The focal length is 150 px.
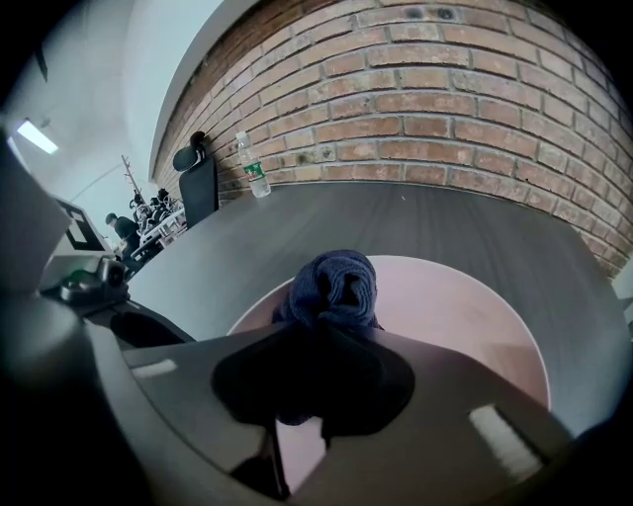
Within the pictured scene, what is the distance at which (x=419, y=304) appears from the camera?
0.104 metres

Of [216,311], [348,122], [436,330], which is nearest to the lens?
[436,330]

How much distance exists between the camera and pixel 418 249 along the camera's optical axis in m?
0.179

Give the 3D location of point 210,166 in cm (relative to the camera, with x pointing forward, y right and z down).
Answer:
(56.2, -49.7, -37.2)

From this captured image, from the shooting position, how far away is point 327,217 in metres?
0.289

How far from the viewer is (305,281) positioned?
10.6cm

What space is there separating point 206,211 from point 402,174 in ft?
2.819

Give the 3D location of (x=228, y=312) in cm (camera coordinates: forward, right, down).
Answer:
(16.4, -11.1, 8.4)

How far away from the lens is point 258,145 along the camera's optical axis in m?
0.505

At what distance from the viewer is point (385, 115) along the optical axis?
0.273 meters

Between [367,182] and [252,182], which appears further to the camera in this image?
[252,182]

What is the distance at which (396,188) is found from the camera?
339 mm

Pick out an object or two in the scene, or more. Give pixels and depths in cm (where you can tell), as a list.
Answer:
- plate (465, 306)
- bunched navy cloth (336, 281): 10.1 cm
- black chair (197, 176): 63.4 cm
- water bottle (254, 165)

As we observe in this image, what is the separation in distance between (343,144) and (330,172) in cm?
9.7

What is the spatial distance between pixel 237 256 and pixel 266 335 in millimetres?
215

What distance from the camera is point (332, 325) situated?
9.1 centimetres

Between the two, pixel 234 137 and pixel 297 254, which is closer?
pixel 297 254

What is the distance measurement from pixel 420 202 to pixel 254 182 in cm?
49.1
